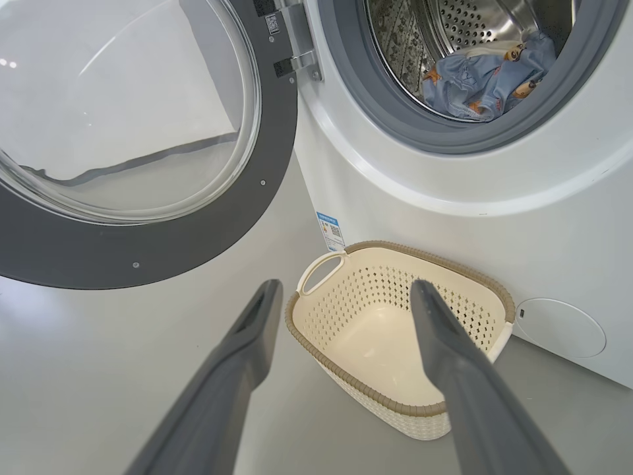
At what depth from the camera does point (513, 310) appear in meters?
0.358

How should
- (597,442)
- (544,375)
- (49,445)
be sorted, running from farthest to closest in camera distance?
(49,445), (544,375), (597,442)

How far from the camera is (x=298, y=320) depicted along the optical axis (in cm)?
48.9

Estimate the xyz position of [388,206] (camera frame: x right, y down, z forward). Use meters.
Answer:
(0.113, -0.047, 0.489)

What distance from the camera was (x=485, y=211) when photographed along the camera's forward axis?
371 millimetres

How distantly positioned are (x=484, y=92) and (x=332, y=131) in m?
0.218

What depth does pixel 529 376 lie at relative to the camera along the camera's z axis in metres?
0.407

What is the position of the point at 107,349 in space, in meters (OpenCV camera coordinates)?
(-0.440, 0.238, 0.697)

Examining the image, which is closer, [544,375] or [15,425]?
[544,375]

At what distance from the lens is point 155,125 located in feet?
1.299

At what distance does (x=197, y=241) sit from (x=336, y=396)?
12.07 inches

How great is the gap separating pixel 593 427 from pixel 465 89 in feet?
1.451

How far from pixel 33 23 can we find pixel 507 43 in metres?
0.534

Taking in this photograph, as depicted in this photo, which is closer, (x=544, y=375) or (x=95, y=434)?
(x=544, y=375)

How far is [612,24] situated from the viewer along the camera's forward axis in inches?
8.31

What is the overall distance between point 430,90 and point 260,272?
0.518 m

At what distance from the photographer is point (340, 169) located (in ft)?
1.725

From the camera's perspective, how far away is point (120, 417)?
0.561 m

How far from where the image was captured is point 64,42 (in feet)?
1.068

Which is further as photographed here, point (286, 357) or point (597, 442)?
point (286, 357)

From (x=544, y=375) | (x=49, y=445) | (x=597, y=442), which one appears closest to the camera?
(x=597, y=442)

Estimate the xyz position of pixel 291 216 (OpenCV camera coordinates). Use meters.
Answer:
(-0.066, -0.057, 0.924)

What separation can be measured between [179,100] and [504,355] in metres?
0.549
